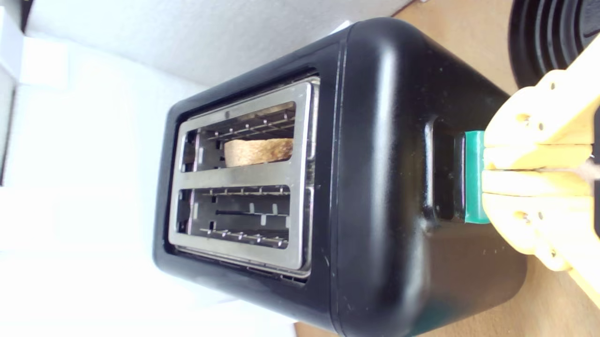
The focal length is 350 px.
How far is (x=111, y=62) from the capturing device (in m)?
0.61

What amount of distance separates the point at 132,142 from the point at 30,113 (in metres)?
0.15

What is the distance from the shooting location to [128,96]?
61.3 centimetres

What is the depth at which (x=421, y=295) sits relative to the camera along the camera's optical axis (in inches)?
9.55

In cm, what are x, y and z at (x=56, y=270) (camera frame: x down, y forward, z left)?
(13.9, 52.0, 34.7)

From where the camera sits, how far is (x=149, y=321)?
57.7 centimetres

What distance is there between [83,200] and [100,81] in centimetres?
20.1

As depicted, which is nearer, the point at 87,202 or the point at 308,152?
the point at 308,152

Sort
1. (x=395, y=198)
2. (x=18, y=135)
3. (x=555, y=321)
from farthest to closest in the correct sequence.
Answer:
(x=18, y=135), (x=555, y=321), (x=395, y=198)

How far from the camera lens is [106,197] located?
22.56 inches

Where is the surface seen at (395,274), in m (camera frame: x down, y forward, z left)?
(0.067, 0.240, -0.073)

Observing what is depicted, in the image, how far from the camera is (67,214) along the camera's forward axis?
53.9 cm

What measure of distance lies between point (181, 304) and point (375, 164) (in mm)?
496

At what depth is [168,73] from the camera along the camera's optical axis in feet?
2.17

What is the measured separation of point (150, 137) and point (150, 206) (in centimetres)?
12.2

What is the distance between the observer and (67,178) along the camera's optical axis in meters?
0.55

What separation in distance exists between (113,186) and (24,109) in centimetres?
17.3

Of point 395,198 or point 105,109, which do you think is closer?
point 395,198

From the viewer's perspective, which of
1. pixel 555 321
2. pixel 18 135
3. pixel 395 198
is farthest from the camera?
pixel 18 135

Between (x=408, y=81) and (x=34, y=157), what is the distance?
1.802 feet

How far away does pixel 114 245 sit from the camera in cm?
56.9

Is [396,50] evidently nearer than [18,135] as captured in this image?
Yes

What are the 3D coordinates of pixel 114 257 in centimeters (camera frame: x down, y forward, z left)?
(13.0, 56.6, 28.3)
